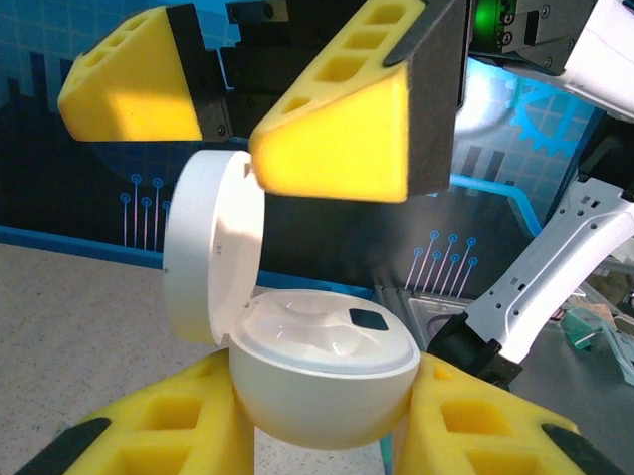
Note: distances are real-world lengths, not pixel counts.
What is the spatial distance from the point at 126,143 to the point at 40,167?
15.9 centimetres

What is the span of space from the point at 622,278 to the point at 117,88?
1.424 meters

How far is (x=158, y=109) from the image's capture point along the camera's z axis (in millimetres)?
168

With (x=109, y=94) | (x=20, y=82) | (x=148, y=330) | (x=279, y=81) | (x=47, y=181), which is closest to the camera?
(x=109, y=94)

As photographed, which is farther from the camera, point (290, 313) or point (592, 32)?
point (592, 32)

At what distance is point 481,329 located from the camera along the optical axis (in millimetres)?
403

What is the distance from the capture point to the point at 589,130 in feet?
2.103

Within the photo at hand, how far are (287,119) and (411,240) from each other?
0.660 m

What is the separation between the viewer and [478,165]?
2.174 ft

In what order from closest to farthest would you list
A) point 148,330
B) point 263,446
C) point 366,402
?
point 366,402 < point 263,446 < point 148,330

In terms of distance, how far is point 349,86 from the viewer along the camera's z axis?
0.085 meters

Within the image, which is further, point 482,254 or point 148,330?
point 482,254

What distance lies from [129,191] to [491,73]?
62.7 cm

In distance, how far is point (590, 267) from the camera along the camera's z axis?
0.379 metres

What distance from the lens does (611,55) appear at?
0.862 feet

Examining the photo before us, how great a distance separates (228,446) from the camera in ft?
0.199

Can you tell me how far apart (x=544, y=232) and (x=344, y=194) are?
376mm

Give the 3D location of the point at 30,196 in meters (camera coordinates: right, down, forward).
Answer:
(-0.503, -0.073, 0.680)

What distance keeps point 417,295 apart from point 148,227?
20.40 inches

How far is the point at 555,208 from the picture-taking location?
0.697 m

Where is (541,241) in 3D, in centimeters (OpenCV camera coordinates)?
(22.8, 0.4, 39.4)

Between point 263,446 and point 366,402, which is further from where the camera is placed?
point 263,446

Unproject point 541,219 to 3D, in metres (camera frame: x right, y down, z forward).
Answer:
(0.409, -0.033, 0.708)
